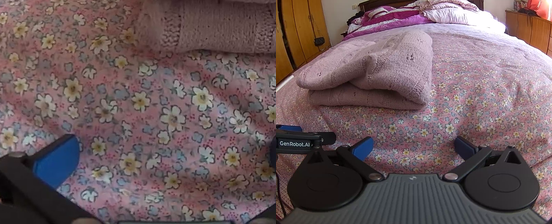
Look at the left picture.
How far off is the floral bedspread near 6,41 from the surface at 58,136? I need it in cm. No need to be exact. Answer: 7cm.
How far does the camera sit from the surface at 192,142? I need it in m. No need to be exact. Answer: 0.15m.
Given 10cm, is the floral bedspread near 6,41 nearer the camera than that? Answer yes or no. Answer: No.
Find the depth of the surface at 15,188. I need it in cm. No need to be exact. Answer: 8cm.
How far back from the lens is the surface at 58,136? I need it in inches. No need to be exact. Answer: 6in.
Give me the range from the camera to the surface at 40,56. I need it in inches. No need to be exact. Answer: 6in.
